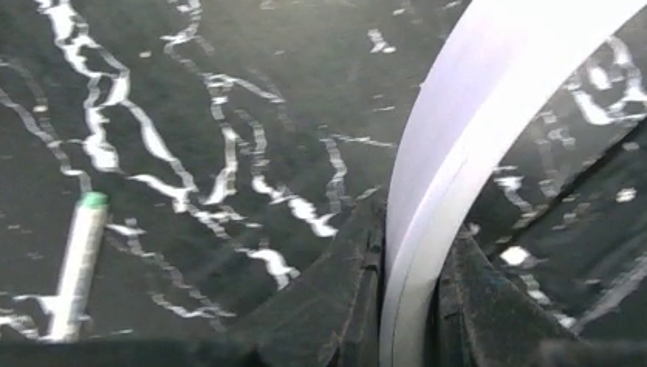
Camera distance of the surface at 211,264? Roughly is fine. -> 15 in.
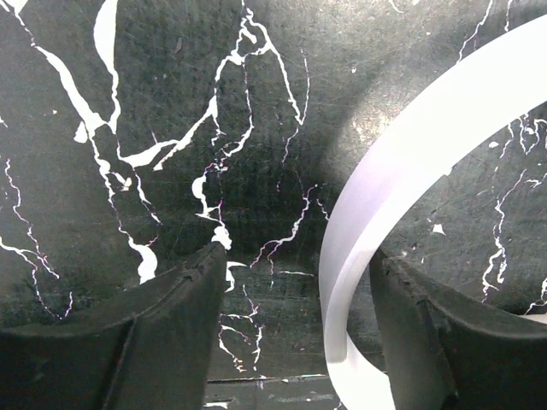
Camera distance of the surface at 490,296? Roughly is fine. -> 7 in.
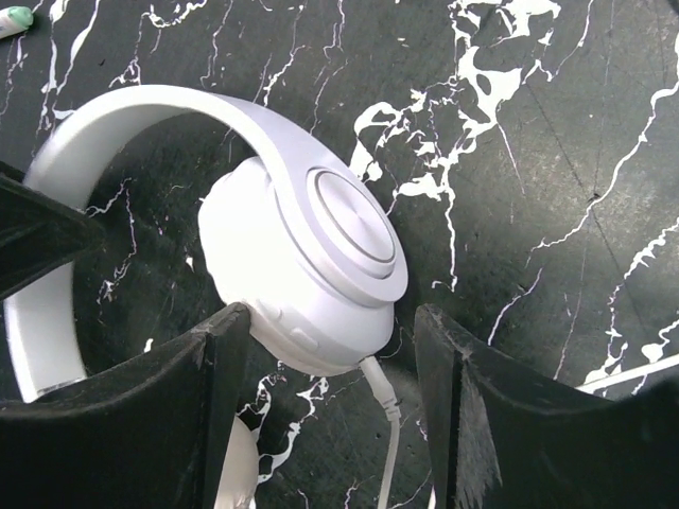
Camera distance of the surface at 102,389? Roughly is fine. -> 3 in.
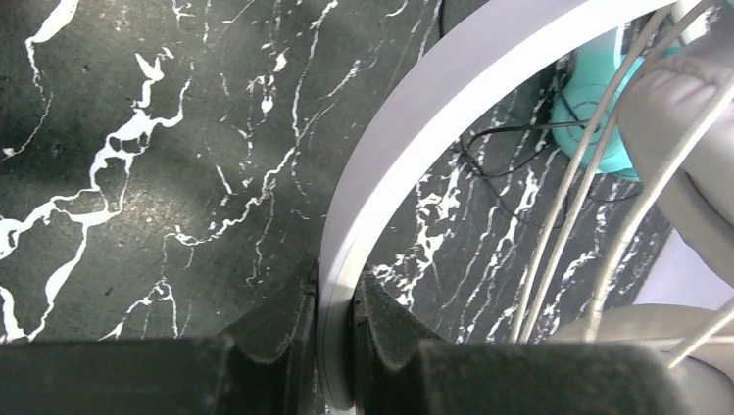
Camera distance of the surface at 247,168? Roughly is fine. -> 9 in.
